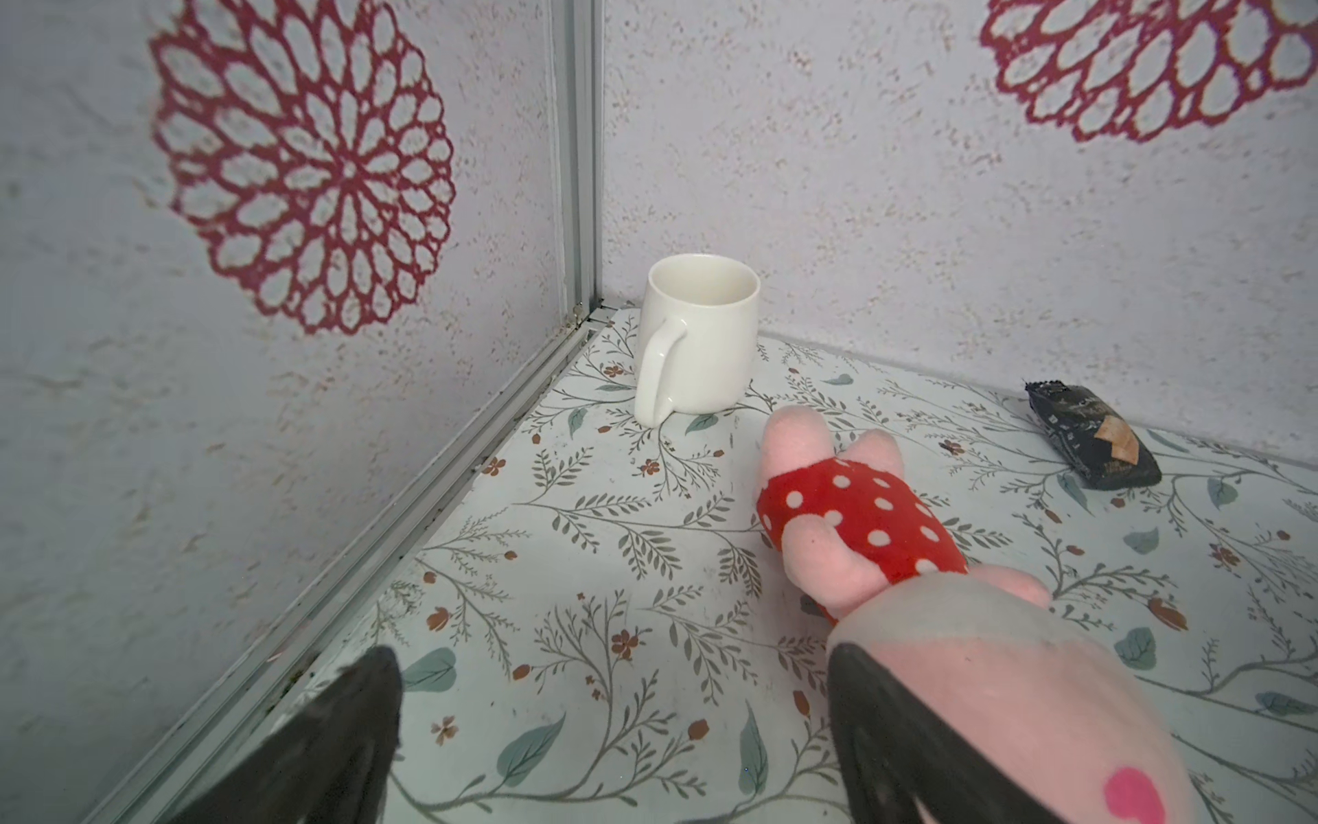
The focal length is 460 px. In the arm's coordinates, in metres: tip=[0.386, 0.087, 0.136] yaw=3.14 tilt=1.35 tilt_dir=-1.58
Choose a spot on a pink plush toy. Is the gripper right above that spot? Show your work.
Pink plush toy: pixel (855, 529)
Going straight down, the gripper lands: below the picture
Gap right in the picture ~ 0.101 m
Gap up in the picture ~ 0.082 m
Picture right, in the arm's axes = (cos(yaw), sin(yaw)) = (cos(3.14), sin(3.14)) = (-1.000, 0.002)
Picture up, in the arm's axes = (-sin(yaw), cos(yaw)) = (-0.002, -1.000)
Move = gap right * picture right + gap up * picture up = 0.101 * (-1.000, 0.002) + 0.082 * (-0.002, -1.000) = (-0.101, -0.082) m
Goal = tip + move = (0.386, 0.087) + (-0.101, -0.082) = (0.285, 0.005) m
Length of the move = sqrt((-0.101)**2 + (-0.082)**2) = 0.130 m
Lined up (within 0.02 m)? 0.130 >= 0.02, so no
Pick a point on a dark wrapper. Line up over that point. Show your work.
Dark wrapper: pixel (1092, 435)
Going straight down, the gripper lands: below the picture
Gap right in the picture ~ 0.309 m
Gap up in the picture ~ 0.180 m
Picture right, in the arm's axes = (cos(yaw), sin(yaw)) = (cos(3.14), sin(3.14)) = (-1.000, 0.002)
Picture up, in the arm's axes = (-sin(yaw), cos(yaw)) = (-0.002, -1.000)
Move = gap right * picture right + gap up * picture up = 0.309 * (-1.000, 0.002) + 0.180 * (-0.002, -1.000) = (-0.309, -0.179) m
Goal = tip + move = (0.386, 0.087) + (-0.309, -0.179) = (0.077, -0.092) m
Length of the move = sqrt((-0.309)**2 + (-0.179)**2) = 0.357 m
Lined up before the move (within 0.02 m)? 0.357 >= 0.02, so no
